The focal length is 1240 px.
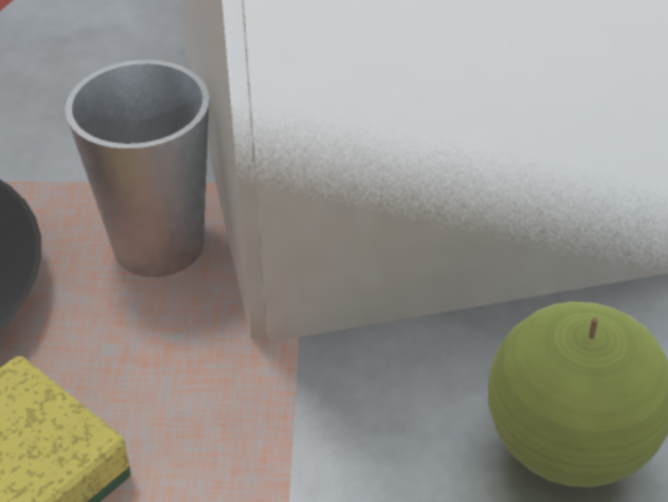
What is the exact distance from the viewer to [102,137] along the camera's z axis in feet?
2.006

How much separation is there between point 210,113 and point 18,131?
0.476ft

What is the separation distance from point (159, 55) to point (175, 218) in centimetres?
19.9

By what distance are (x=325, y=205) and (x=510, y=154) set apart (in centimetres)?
8.5

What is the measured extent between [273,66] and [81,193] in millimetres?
225

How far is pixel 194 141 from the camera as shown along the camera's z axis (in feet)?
1.878

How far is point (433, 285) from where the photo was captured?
59.3 cm

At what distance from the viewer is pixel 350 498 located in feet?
1.748

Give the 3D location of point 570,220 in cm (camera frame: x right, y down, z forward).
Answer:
(11.1, -1.4, 58.3)

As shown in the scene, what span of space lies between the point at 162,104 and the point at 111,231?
0.222 ft

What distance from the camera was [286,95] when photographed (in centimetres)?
49.5

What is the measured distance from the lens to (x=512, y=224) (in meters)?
0.576

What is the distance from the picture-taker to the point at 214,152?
64.9 cm

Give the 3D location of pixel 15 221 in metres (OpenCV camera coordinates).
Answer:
(-0.162, -0.015, 0.629)

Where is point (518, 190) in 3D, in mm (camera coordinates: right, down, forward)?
(84, -27, 561)

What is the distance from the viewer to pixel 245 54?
18.95 inches

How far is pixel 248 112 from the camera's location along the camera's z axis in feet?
1.645
